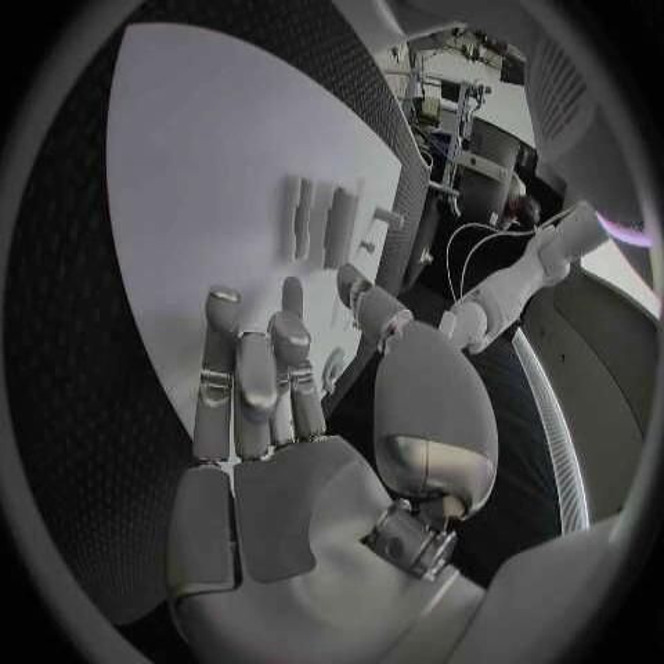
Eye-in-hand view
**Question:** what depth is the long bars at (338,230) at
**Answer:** Looks like 6.2 inches.

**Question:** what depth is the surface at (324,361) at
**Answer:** Looks like 12.6 inches.

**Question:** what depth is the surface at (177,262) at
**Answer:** Looks like 3.2 inches.

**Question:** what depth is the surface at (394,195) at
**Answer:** Looks like 12.4 inches.

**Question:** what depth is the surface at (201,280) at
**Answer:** Looks like 3.9 inches.

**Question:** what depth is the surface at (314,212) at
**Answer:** Looks like 6.2 inches.

